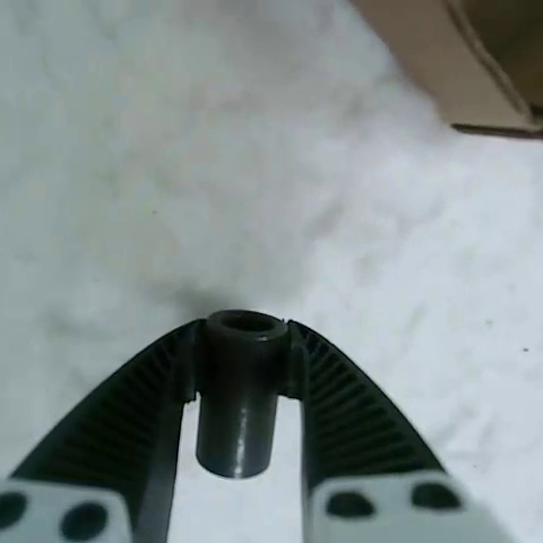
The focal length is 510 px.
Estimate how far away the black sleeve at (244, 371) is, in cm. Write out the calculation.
Physical size: about 4.0 cm
Edge pixels: (244, 310), (244, 477)
Size in the image = 477 - 310 = 167 px
Depth = focal length * physical size / size in the image = 510 * 4.0 / 167 = 12.2 cm
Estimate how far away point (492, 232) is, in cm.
13.8
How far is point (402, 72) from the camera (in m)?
0.126
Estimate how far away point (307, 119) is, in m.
0.128
